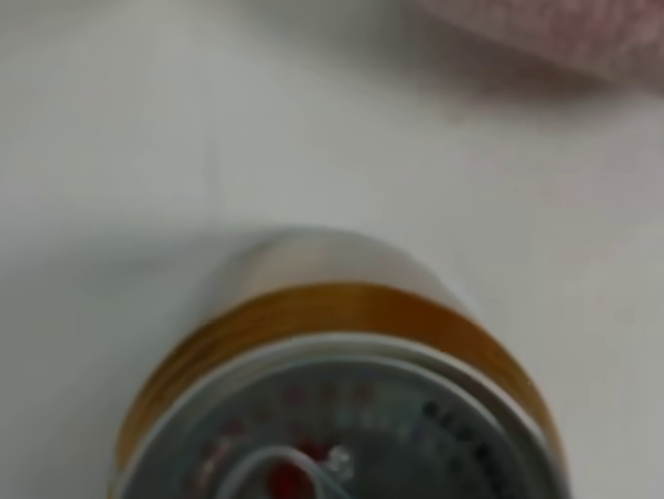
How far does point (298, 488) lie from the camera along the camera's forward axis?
0.501 feet

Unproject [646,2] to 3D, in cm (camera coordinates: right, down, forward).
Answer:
(4.5, -3.5, 16.6)

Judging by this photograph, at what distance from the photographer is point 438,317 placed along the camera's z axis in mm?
159

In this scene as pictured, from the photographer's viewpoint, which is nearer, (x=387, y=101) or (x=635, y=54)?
(x=635, y=54)

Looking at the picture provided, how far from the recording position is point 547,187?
9.54 inches

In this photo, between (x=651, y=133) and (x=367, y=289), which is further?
(x=651, y=133)

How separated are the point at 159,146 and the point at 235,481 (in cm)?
10.8

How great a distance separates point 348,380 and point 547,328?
0.344 ft

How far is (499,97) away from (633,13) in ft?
0.241

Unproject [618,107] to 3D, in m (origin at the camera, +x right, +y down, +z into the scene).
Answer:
(0.060, -0.030, 0.240)

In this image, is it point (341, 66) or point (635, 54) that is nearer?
point (635, 54)

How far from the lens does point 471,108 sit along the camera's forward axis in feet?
0.792

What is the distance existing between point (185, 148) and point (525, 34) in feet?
0.293

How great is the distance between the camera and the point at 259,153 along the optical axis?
0.243 m

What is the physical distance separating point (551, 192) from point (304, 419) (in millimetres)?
110

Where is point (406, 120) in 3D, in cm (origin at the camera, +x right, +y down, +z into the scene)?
(1.6, -2.7, 24.2)

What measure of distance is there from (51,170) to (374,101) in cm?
7.1

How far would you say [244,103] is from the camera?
0.794 feet

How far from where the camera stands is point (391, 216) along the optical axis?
0.799ft

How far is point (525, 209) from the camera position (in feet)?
0.797

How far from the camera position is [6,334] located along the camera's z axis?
247 mm
